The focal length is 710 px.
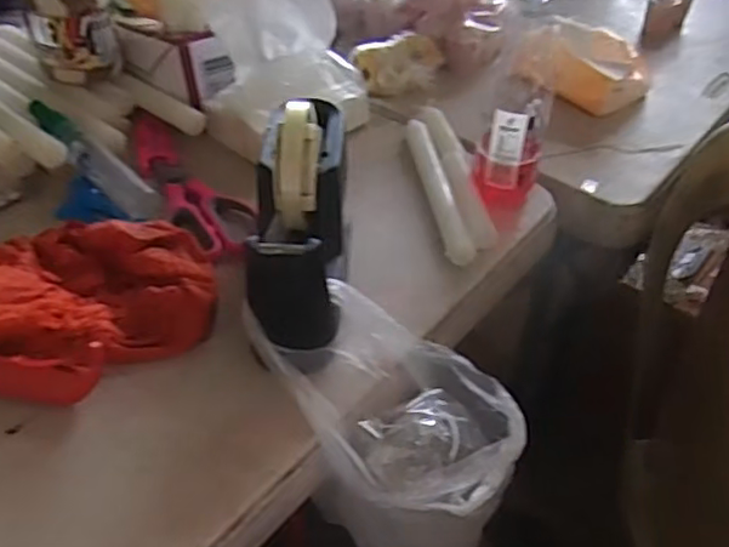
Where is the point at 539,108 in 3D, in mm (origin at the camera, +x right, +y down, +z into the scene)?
(150, -141, 608)

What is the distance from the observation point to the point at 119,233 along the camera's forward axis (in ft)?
1.801

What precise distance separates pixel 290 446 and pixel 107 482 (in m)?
0.109

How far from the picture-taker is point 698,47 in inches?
37.10

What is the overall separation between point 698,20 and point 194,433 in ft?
2.885

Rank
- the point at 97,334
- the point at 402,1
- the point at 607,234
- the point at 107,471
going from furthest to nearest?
the point at 402,1
the point at 607,234
the point at 97,334
the point at 107,471

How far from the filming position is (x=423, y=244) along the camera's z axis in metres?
0.593

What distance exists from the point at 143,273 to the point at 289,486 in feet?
0.633

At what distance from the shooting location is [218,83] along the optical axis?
69.8cm

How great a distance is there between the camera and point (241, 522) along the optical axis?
420 mm

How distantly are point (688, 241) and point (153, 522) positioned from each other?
39.31 inches

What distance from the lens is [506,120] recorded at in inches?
22.66

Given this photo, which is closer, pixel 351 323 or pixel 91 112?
pixel 351 323

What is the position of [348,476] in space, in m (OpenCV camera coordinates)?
(-0.009, 0.129, 0.448)

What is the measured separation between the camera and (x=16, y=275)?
20.63 inches

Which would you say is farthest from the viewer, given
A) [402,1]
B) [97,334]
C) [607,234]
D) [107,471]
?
[402,1]

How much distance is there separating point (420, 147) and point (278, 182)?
0.243 m

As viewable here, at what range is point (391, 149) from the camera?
2.286 feet

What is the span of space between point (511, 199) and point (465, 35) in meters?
0.274

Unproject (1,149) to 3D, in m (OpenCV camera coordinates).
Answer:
(-0.289, -0.098, 0.611)

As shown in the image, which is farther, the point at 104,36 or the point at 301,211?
the point at 104,36

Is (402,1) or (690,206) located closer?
(690,206)

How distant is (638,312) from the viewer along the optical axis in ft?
2.371
